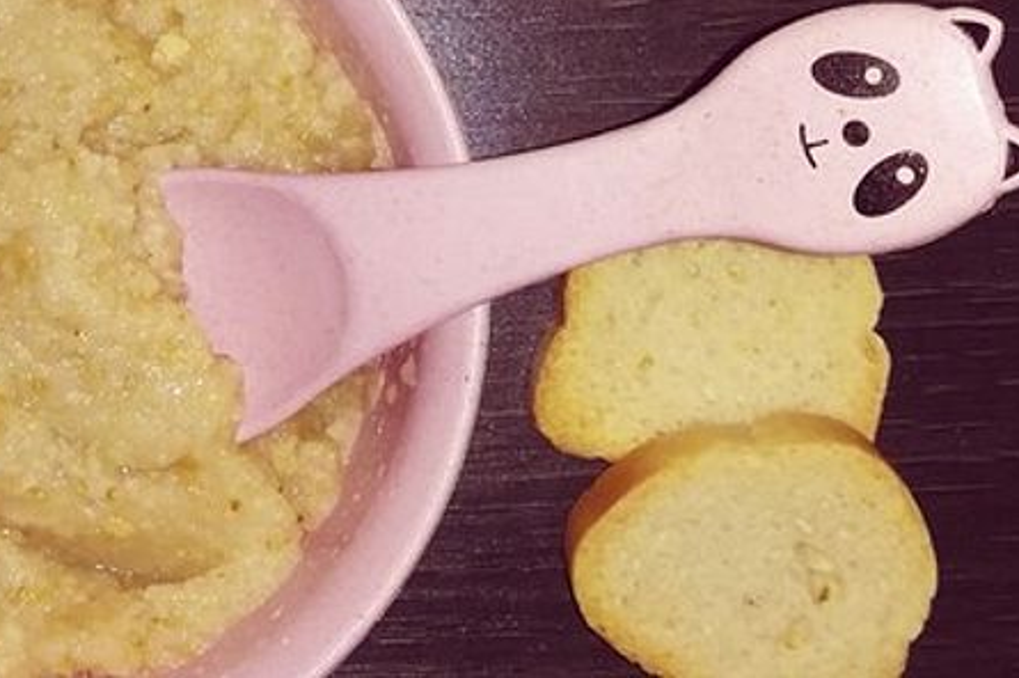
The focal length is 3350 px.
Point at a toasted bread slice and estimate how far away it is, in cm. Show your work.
Location: (708, 342)
Endpoints: (539, 365), (878, 319)
Apparent span = √((878 - 539)² + (365 - 319)²) = 342 px
True span ≈ 4.4 cm
Distance = focal length · true span / apparent span = 3350 · 4.4 / 342 = 43.1 cm
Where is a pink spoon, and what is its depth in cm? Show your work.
Location: (617, 191)
Endpoints: (191, 301), (994, 95)
Apparent span = √((994 - 191)² + (301 - 95)²) = 829 px
True span ≈ 9.5 cm
Distance = focal length · true span / apparent span = 3350 · 9.5 / 829 = 38.4 cm
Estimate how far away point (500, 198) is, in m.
0.383
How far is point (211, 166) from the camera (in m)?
0.399
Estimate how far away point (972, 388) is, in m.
0.433
